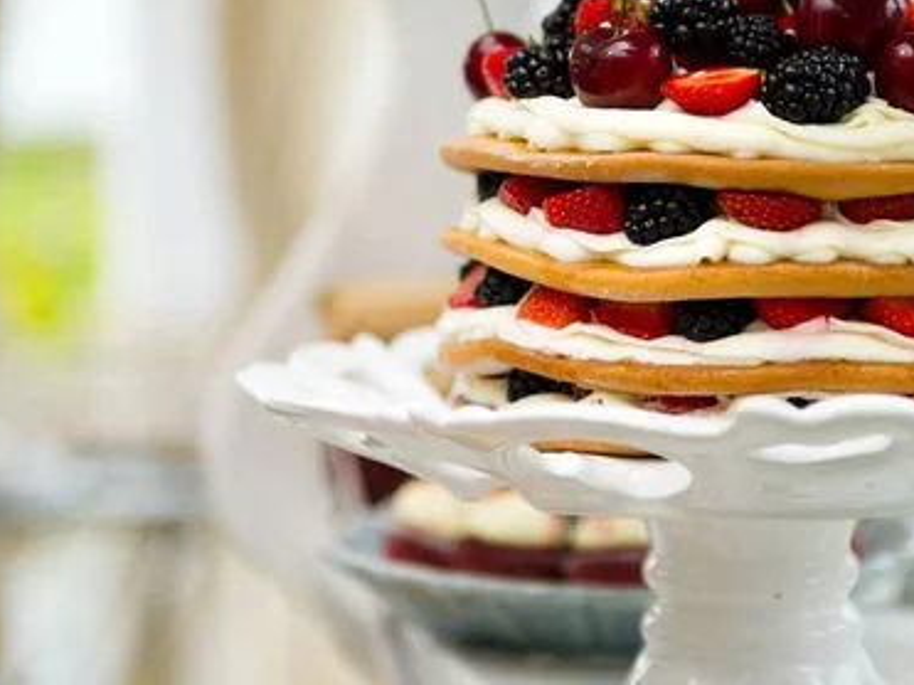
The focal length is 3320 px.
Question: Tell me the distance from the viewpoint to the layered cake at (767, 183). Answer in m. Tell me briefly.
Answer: The layered cake at (767, 183) appears at a camera distance of 0.769m.

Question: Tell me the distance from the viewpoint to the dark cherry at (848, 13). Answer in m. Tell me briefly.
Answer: The dark cherry at (848, 13) appears at a camera distance of 0.774m.

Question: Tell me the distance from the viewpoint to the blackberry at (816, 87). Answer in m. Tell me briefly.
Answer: The blackberry at (816, 87) appears at a camera distance of 0.767m.

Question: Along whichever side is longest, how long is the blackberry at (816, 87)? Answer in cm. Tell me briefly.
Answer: At its longest, the blackberry at (816, 87) measures roughly 2.5cm.

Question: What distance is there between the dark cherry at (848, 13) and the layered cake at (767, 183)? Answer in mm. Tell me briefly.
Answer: Going straight from the dark cherry at (848, 13) to the layered cake at (767, 183) covers 44mm.

